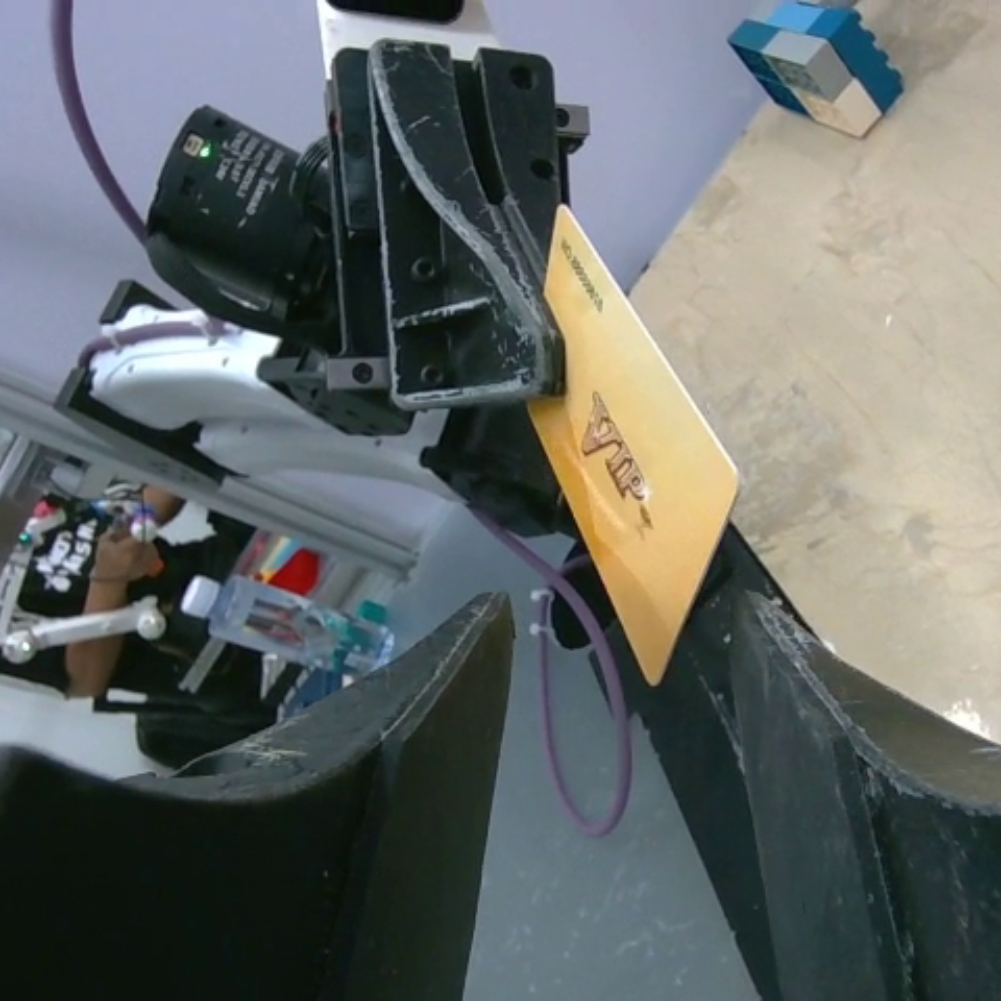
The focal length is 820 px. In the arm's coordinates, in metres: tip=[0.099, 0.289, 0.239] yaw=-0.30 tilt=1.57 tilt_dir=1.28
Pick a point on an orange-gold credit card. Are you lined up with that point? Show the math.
Orange-gold credit card: pixel (645, 474)
Where the gripper would land if it went straight down: (641, 623)
Offset right in the picture ≈ 0.015 m
Offset up in the picture ≈ 0.018 m
Picture right, in the arm's axes = (cos(yaw), sin(yaw)) = (cos(-0.30), sin(-0.30)) = (0.955, -0.296)
Picture up, in the arm's axes = (-sin(yaw), cos(yaw)) = (0.296, 0.955)
Move = offset right × picture right + offset up × picture up = 0.015 × (0.955, -0.296) + 0.018 × (0.296, 0.955) = (0.020, 0.013) m
Target = tip + move = (0.099, 0.289) + (0.020, 0.013) = (0.119, 0.302) m
Distance to move = √(0.020² + 0.013²) = 0.024 m
Lined up (within 0.02 m)? 0.024 ≥ 0.02, so no
